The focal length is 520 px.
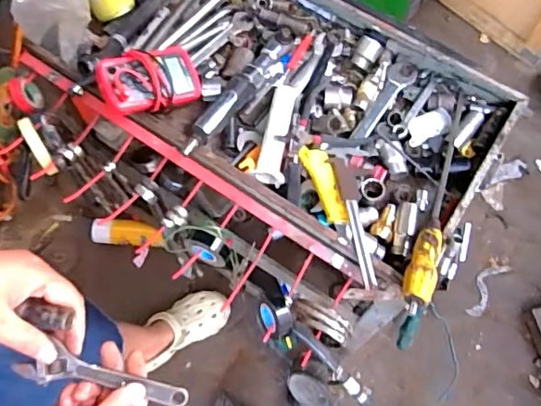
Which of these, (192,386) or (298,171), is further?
(192,386)

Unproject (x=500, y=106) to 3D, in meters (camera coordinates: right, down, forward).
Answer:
(0.343, -0.144, 0.750)

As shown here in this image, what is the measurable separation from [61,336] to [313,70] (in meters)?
0.529

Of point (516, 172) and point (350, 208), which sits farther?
point (516, 172)

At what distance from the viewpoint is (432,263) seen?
591 millimetres

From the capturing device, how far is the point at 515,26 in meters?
1.553

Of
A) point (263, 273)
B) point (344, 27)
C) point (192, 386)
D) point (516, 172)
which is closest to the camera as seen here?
point (344, 27)

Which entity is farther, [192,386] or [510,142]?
[510,142]

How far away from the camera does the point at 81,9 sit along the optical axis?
0.756 metres

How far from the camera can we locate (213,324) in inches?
49.82

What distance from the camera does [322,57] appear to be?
0.791 metres

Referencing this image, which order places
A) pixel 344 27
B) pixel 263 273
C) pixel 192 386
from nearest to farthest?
pixel 344 27, pixel 263 273, pixel 192 386

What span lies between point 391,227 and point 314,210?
0.106m

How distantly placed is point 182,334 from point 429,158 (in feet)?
2.515

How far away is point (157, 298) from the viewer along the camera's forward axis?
52.95 inches

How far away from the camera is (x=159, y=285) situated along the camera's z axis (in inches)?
53.21

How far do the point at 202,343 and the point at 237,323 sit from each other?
3.94 inches

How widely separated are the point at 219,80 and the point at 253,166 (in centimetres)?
16.4

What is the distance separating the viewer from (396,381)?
49.06 inches

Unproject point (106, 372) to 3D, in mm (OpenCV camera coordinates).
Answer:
(-138, 142, 442)

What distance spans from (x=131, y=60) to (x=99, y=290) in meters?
0.838

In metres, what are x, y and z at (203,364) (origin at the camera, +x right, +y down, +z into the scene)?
(-0.165, 0.398, 1.281)

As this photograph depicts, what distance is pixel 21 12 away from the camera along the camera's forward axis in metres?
0.687
